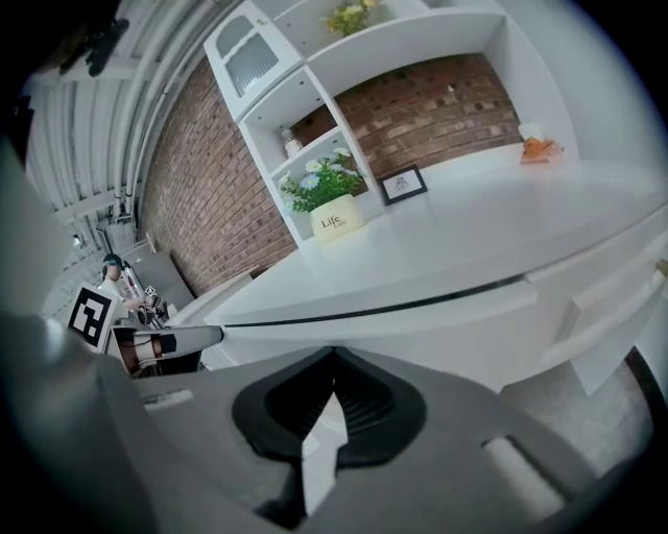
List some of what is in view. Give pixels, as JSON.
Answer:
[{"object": "drawer", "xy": [437, 326]}]

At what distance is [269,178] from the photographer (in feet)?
1.441

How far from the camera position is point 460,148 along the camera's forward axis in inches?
17.85

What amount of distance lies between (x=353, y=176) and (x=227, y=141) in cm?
99.5

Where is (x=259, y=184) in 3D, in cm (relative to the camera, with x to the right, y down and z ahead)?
(-43.3, -47.1, 78.3)

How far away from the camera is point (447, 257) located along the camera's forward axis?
0.275 ft

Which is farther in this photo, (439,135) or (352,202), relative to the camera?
(439,135)

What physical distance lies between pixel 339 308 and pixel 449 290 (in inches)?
2.96

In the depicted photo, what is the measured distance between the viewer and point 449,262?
0.257ft

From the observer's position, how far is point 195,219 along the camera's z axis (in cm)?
106.5

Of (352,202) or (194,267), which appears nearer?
(352,202)

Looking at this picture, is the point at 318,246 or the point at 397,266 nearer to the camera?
the point at 397,266

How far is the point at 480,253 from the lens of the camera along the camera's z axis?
0.069 meters

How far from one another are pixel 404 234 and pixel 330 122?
72.1 cm

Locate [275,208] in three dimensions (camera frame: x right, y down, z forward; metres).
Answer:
(-0.342, -0.333, 0.826)

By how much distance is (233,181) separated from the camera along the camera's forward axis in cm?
81.9

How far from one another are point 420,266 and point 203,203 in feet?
4.866

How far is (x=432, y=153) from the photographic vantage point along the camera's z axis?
50.5cm
